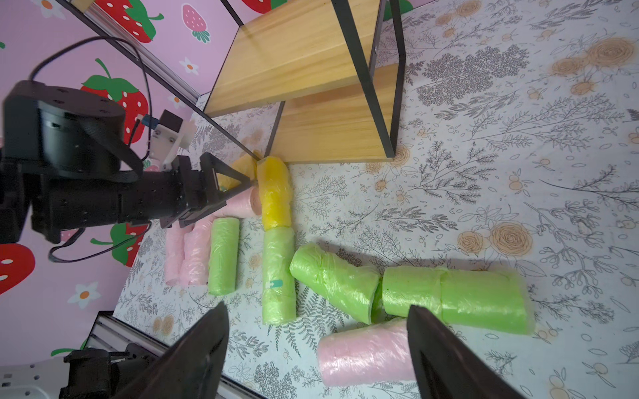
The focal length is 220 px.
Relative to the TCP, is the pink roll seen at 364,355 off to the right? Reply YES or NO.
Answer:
YES
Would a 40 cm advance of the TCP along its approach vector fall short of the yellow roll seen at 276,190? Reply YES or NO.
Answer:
NO
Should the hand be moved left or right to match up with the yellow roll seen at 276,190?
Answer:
Easy: left.
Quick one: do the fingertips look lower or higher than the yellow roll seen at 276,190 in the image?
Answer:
In the image, the fingertips appear lower than the yellow roll seen at 276,190.
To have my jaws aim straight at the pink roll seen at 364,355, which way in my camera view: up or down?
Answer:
Shift down, then it points at the pink roll seen at 364,355.
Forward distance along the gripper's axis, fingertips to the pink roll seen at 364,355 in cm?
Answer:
The pink roll seen at 364,355: 9 cm.
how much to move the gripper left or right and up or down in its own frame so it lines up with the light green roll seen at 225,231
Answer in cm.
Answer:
To center the light green roll seen at 225,231 on the tool axis, the gripper moves 18 cm to the left and 17 cm down.
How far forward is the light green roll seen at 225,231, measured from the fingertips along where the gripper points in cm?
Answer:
31 cm more.
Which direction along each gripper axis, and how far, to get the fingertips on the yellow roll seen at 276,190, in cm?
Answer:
Measured from the fingertips in the end effector's frame, the yellow roll seen at 276,190 lies 8 cm to the left, 9 cm down and 31 cm forward.
